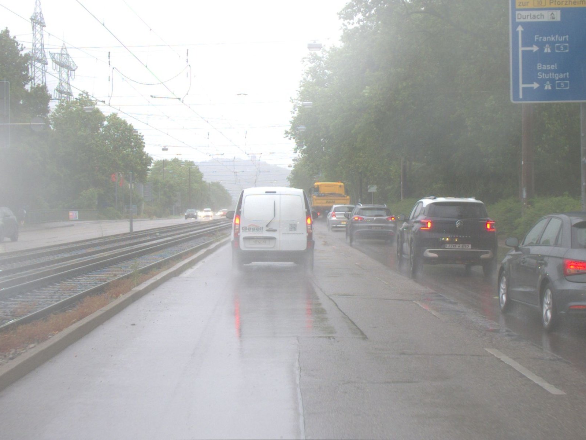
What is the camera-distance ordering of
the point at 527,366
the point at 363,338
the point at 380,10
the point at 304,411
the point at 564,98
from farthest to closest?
the point at 380,10
the point at 564,98
the point at 363,338
the point at 527,366
the point at 304,411

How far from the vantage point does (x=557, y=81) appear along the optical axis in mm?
39028

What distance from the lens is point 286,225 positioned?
25456mm

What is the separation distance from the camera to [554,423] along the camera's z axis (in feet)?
29.1

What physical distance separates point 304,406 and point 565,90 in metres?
31.3

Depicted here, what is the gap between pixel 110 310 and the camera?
56.6 ft

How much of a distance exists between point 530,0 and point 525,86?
8.74 ft

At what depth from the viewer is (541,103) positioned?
39.1 meters

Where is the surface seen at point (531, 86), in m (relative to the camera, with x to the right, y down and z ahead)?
(7.42, -4.12, 39.09)

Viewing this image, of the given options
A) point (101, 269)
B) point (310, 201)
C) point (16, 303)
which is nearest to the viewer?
point (16, 303)

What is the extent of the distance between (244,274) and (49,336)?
36.6ft

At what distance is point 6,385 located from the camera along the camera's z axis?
9.64 metres

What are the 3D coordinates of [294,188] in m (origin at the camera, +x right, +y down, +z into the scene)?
(0.03, -0.64, 25.53)

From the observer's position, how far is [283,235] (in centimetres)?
2542

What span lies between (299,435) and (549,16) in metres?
32.8

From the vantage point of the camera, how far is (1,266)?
3254cm

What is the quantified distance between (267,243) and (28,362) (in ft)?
44.4

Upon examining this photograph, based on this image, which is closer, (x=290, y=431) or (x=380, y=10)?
(x=290, y=431)

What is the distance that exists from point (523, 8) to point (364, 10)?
36.3 feet

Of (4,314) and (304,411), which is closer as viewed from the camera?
(304,411)

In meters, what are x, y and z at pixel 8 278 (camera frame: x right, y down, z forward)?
(-6.21, 1.27, 27.29)

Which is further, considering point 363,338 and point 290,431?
point 363,338

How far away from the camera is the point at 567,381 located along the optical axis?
36.0 feet
